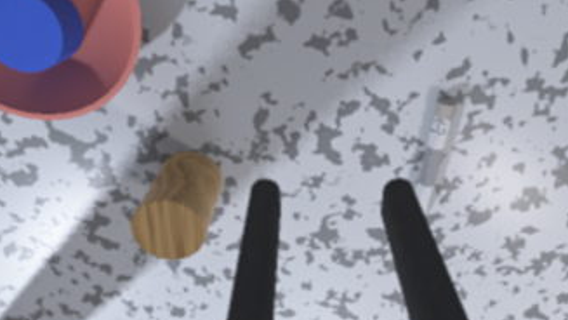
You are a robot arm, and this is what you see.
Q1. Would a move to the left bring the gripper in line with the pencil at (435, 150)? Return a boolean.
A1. False

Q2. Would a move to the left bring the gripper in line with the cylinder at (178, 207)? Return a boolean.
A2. True

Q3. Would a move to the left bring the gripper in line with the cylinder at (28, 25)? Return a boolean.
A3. True

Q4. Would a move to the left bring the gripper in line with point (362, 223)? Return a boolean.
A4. False

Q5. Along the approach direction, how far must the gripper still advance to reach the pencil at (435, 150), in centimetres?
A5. 8.1

